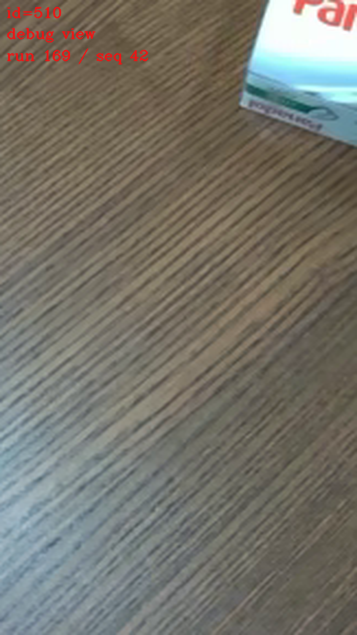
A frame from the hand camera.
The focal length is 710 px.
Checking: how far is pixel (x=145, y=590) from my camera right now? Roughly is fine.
19 cm

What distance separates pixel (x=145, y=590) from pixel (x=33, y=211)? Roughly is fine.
11 cm

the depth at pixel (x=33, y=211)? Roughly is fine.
20 cm

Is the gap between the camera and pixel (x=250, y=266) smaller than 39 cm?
Yes

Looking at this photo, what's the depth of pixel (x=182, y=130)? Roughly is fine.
20 cm

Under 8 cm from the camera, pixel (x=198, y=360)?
No

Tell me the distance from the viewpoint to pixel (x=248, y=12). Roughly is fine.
20 cm

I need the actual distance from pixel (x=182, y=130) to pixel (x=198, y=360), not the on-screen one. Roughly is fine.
7 cm

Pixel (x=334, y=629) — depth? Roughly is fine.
19 cm

